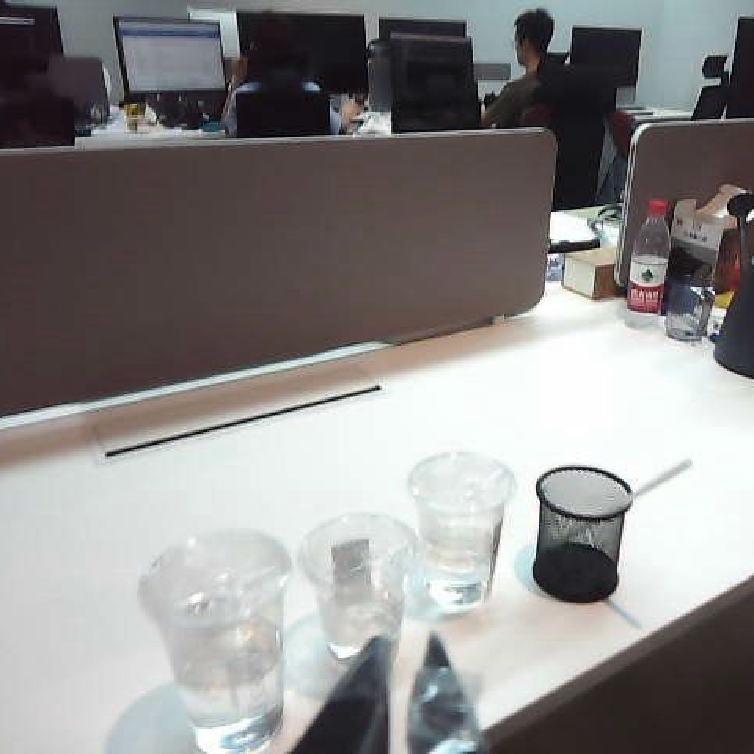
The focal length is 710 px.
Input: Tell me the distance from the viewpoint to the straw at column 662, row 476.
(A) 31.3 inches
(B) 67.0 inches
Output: (A)
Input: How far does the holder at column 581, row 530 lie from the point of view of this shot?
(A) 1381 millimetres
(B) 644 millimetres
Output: (B)
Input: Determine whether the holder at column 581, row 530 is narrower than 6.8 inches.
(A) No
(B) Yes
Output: (B)
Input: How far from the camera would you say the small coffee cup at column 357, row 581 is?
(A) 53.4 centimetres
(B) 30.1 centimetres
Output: (A)
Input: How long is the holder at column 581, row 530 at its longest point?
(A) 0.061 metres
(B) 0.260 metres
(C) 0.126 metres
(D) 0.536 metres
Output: (C)
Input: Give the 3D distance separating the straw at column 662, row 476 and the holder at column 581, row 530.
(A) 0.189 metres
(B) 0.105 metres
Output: (A)
